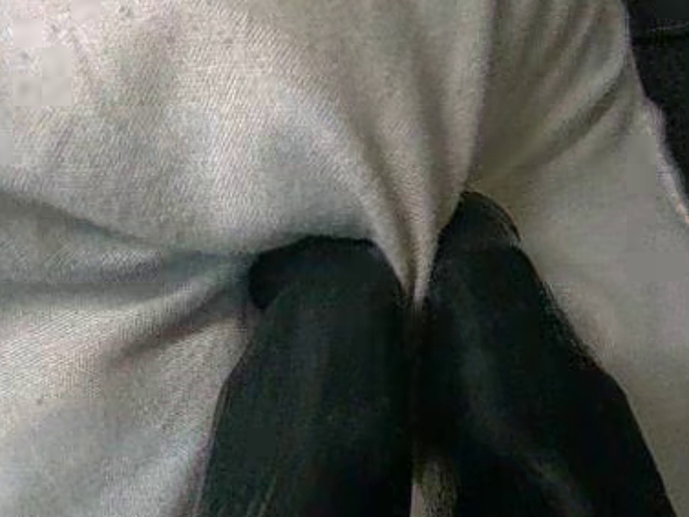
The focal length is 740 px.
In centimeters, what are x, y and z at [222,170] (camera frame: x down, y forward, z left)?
(-0.9, 7.6, 1.3)

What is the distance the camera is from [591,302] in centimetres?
12.5

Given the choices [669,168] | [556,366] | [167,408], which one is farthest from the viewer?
[669,168]

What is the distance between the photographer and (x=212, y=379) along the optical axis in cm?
8.8

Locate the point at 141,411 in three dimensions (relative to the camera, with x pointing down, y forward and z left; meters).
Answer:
(0.017, 0.087, 0.023)

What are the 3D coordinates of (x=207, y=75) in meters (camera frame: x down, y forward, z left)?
(-0.018, 0.074, 0.014)

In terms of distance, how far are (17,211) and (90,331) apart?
0.65 inches

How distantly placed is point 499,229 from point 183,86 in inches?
1.42

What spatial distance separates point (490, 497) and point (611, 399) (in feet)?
0.04

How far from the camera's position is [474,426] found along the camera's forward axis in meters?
0.07

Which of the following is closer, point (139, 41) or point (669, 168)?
point (139, 41)

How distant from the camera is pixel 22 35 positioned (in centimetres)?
7.5

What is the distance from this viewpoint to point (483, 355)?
0.221ft

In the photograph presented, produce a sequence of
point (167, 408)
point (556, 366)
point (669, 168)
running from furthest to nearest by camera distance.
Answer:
point (669, 168)
point (167, 408)
point (556, 366)

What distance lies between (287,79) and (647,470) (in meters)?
0.05

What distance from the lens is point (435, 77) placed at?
0.280ft

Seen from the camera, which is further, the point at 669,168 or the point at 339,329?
the point at 669,168

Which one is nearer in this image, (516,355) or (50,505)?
(516,355)

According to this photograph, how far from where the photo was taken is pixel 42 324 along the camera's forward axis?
0.09 meters

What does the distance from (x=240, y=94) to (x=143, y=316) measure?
0.093 ft

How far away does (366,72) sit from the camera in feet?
0.26

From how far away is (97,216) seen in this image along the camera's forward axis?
0.08 meters
